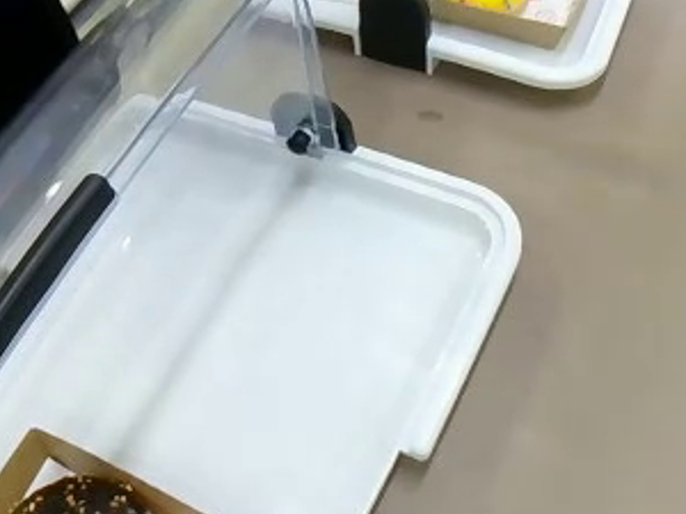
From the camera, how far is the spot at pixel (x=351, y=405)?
about 18.4 inches
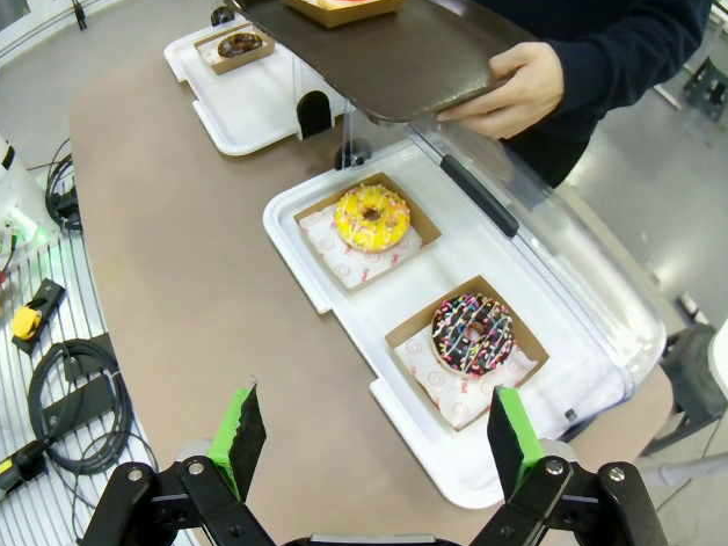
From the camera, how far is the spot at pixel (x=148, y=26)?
about 88.3 inches
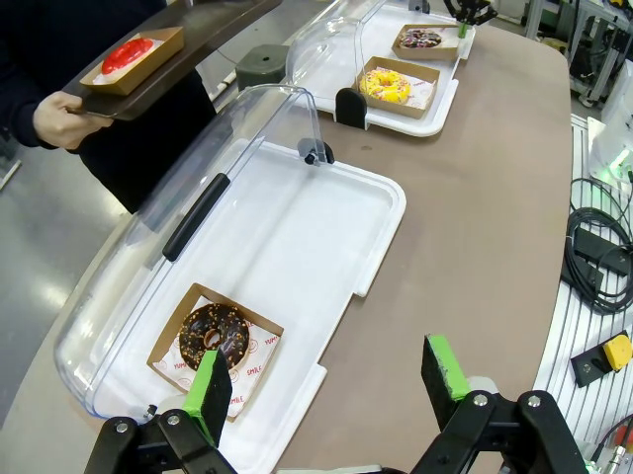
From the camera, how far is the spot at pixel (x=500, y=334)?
about 16.2 inches
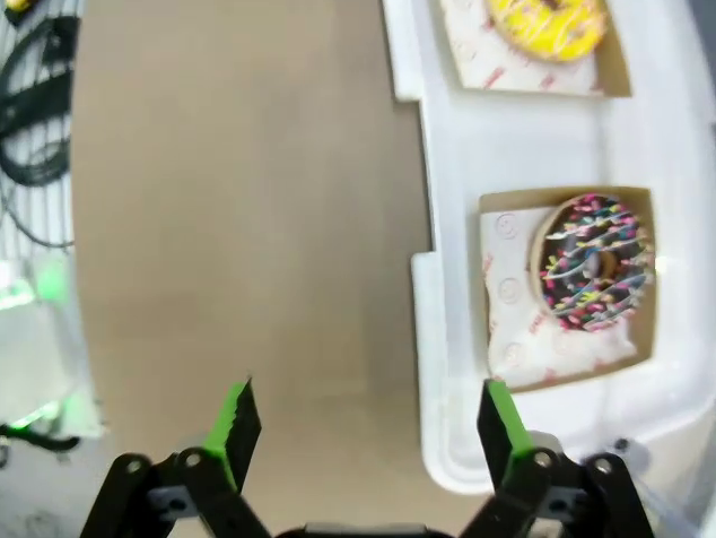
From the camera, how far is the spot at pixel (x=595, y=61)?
about 9.9 inches
